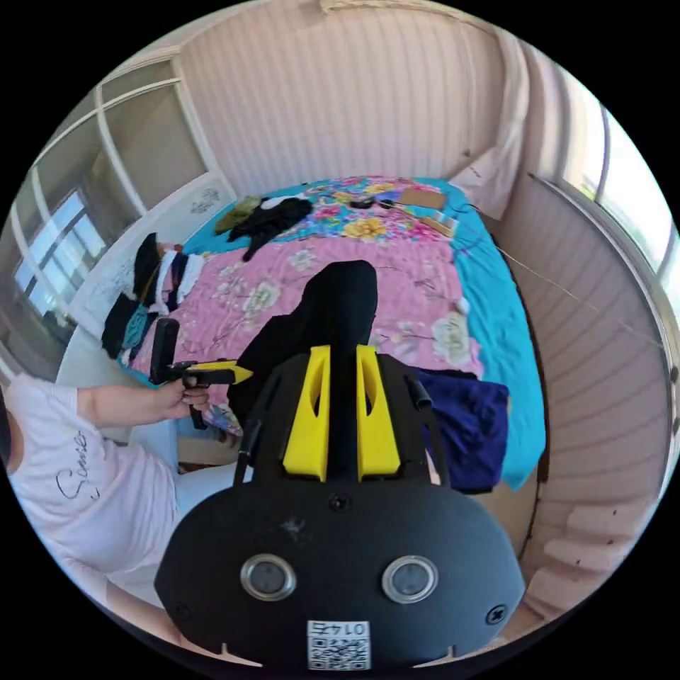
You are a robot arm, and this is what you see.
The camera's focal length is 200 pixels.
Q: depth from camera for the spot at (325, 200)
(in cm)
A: The depth is 103.9 cm.
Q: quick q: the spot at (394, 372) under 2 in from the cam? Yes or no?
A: No
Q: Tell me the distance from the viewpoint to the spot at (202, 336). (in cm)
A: 65.7 cm.
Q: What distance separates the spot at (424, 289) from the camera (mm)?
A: Its depth is about 577 mm.
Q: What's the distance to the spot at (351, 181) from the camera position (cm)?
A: Depth: 115.6 cm.
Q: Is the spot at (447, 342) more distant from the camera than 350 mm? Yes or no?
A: Yes
